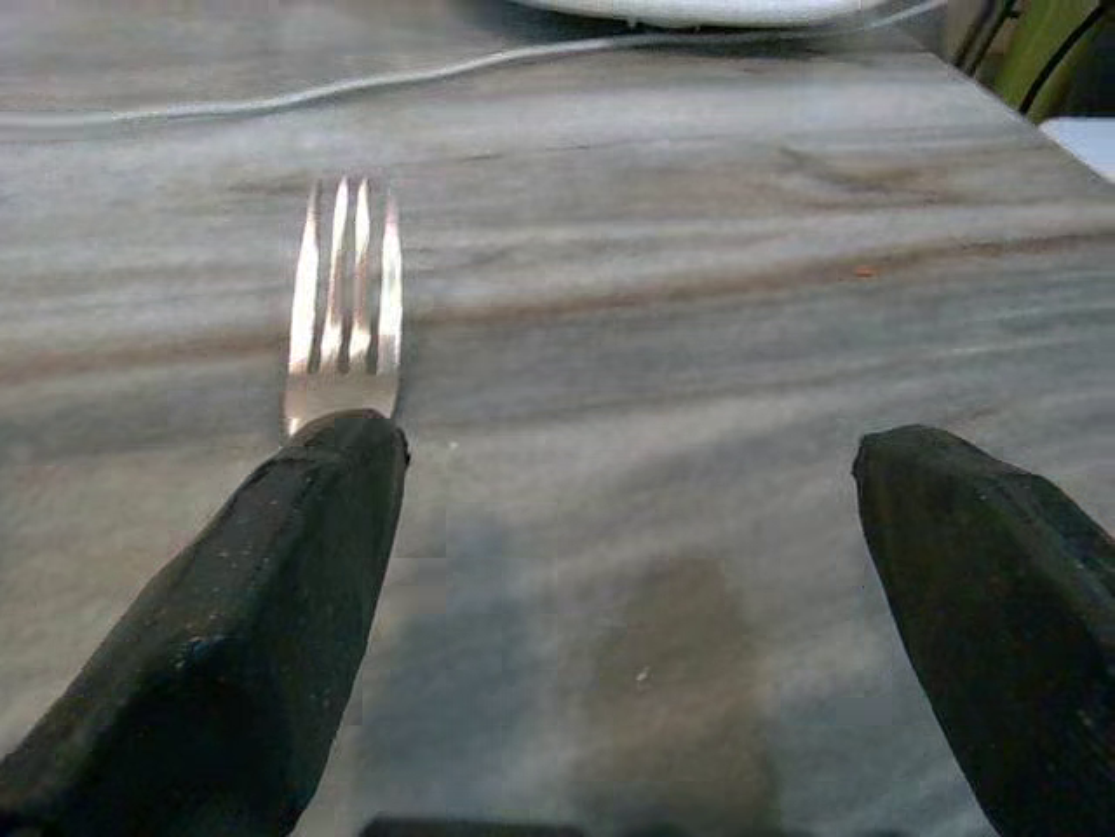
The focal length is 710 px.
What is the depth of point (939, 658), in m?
0.083
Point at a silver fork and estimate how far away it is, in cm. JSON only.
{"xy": [331, 379], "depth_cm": 15.2}
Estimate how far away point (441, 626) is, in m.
0.115
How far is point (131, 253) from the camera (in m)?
0.177
